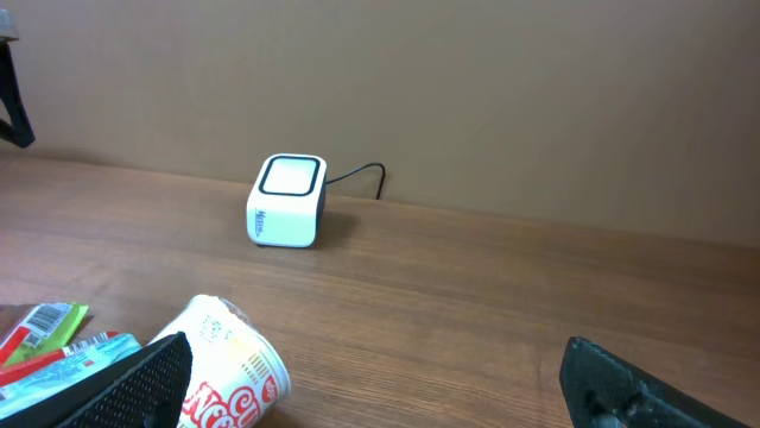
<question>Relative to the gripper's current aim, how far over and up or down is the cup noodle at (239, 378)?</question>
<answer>left: 8.1 cm, down: 11.1 cm</answer>
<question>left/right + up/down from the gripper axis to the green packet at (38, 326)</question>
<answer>left: 28.6 cm, down: 15.0 cm</answer>
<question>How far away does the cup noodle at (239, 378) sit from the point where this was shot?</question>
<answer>around 22.6 cm</answer>
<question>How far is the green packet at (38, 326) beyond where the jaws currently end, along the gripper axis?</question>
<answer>around 17.9 cm</answer>
